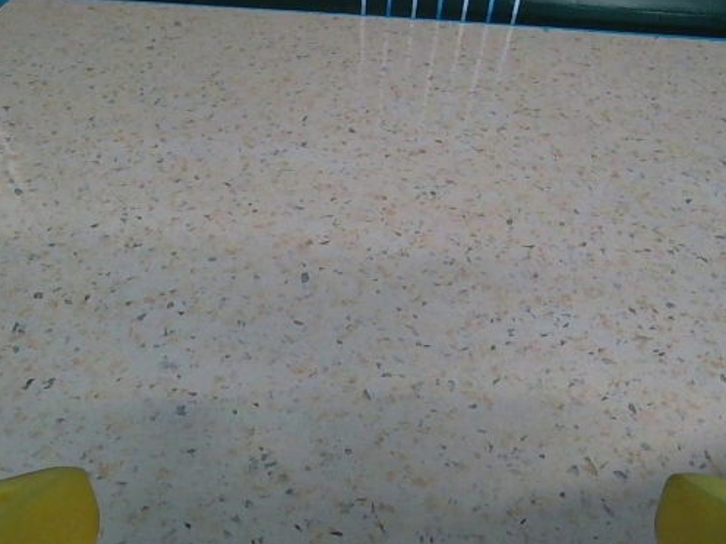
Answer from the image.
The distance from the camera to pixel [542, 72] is 354 mm.
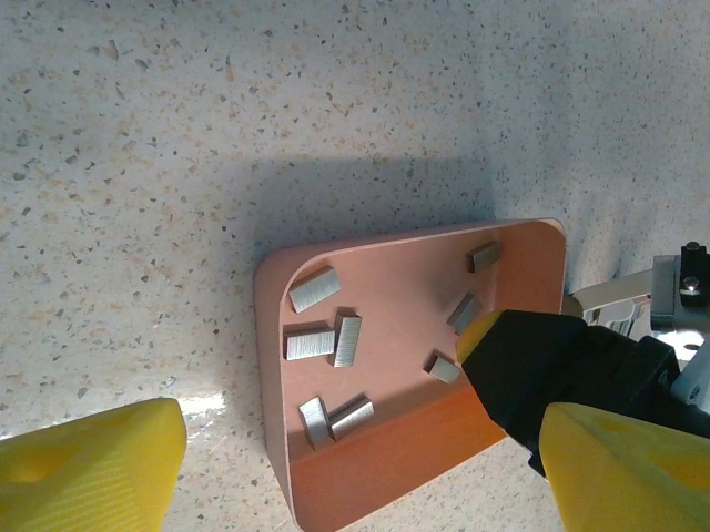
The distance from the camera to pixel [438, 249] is 250 mm.
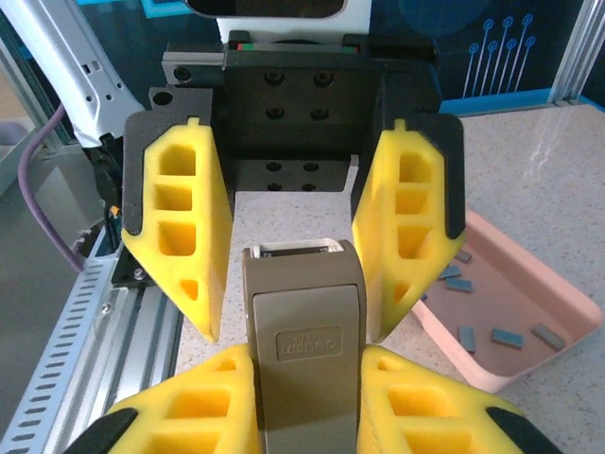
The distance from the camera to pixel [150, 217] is 107 mm.
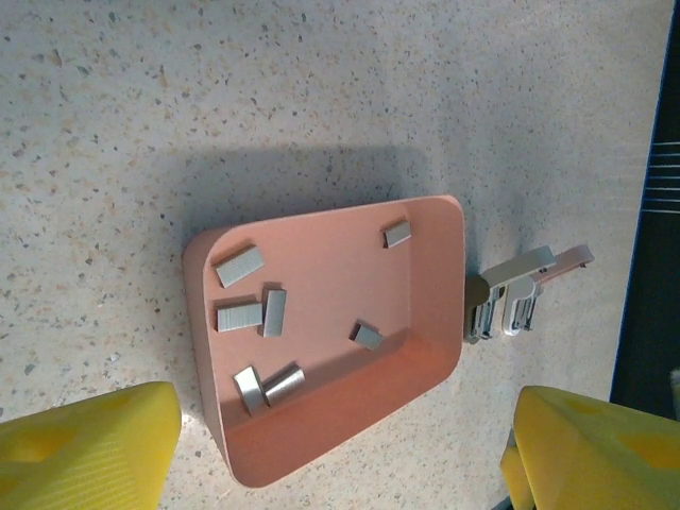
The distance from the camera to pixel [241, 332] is 227 mm.
